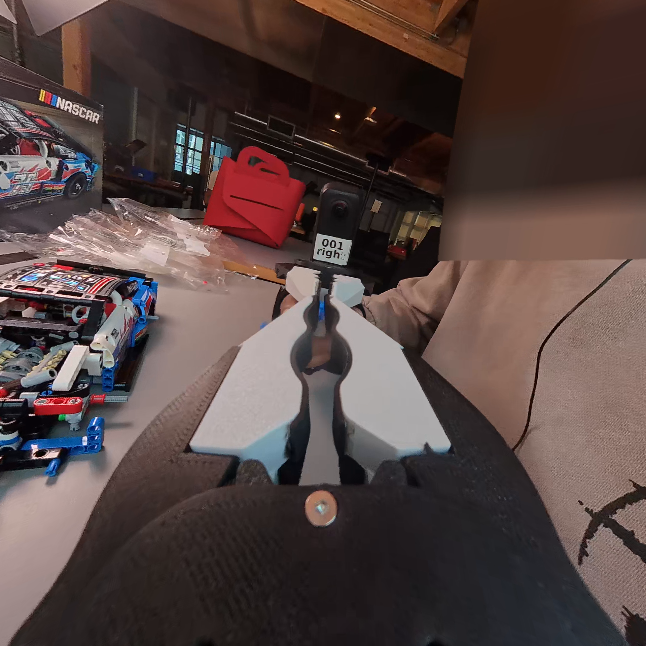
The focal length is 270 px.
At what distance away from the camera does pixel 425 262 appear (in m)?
1.30

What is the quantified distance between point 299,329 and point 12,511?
0.18 meters

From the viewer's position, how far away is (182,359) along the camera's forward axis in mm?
300

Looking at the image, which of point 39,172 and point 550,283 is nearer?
point 550,283

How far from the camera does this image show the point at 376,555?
4.4 centimetres

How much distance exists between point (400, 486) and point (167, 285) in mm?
528

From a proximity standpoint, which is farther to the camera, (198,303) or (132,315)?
(198,303)

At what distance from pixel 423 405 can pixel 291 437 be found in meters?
0.04

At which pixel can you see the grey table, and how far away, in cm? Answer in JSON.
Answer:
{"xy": [216, 325], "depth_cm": 40.0}

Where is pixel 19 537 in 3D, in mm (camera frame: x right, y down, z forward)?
(-148, 105, 132)

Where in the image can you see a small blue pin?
(321,310)

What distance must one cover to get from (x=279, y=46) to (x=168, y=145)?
2.36 metres

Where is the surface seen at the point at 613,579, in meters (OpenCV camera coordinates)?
(0.151, 0.133, 0.140)

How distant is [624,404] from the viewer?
161mm

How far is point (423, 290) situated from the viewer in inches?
16.63

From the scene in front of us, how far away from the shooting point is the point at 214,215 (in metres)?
0.98

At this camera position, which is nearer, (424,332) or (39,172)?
(424,332)

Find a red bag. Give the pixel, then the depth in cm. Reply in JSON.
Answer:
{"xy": [255, 203], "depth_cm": 96.3}

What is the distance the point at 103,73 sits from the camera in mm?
3408

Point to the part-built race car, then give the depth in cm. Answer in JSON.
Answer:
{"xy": [73, 314], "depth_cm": 23.2}

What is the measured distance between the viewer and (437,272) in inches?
16.43
